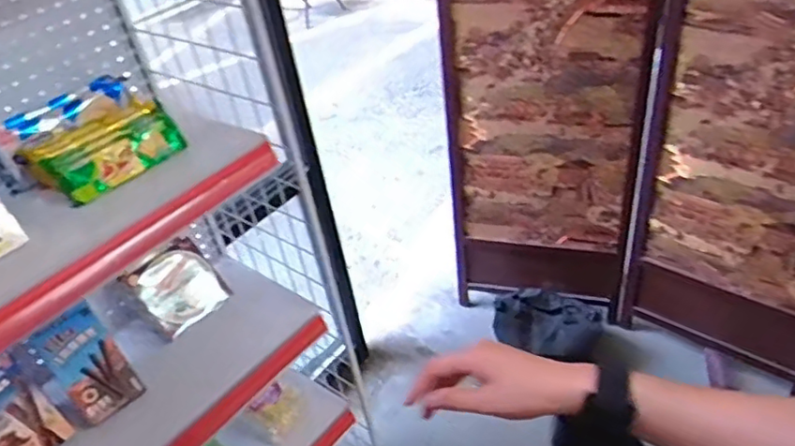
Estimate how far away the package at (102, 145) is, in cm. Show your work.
Edge pixels: (39, 181), (173, 122)
True size ≈ 19.2 cm
Apparent size = √((173 − 39)² + (181 − 122)²) = 146 px
Focal length ≈ 610 px
Depth = focal length × true size / apparent size = 610 × 19.2 / 146 = 80.2 cm
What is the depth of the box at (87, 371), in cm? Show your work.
Edge pixels: (47, 324), (110, 416)
True size ≈ 15.8 cm
Apparent size = √((110 − 47)² + (416 − 324)²) = 112 px
Depth = focal length × true size / apparent size = 610 × 15.8 / 112 = 86.1 cm
